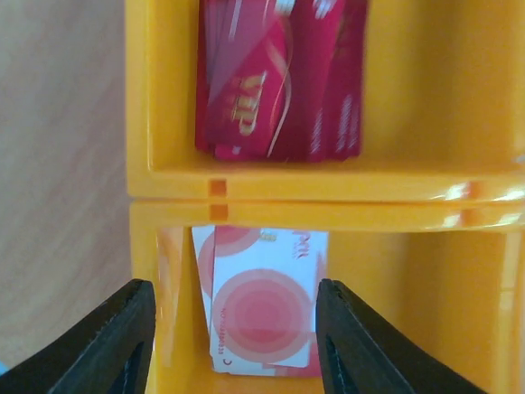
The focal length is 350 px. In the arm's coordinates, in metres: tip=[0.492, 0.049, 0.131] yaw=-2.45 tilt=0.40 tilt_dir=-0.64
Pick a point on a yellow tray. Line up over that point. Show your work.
Yellow tray: pixel (447, 286)
Spot straight below the gripper: (254, 226)
Error right in the image: about 0.107 m
Error up in the image: about -0.034 m
Image right, in the arm's axes = (cos(yaw), sin(yaw)) = (cos(-2.45), sin(-2.45)) = (-0.770, -0.638)
Image up, in the arm's axes = (-sin(yaw), cos(yaw)) = (0.638, -0.770)
Move = error right * image right + error up * image up = 0.107 * (-0.770, -0.638) + (-0.034) * (0.638, -0.770) = (-0.104, -0.042) m
New position = tip + move = (0.492, 0.049) + (-0.104, -0.042) = (0.388, 0.007) m
Distance to move = sqrt((-0.104)^2 + (-0.042)^2) = 0.112 m
Lined up to begin with (within 0.02 m)? 0.112 >= 0.02, so no
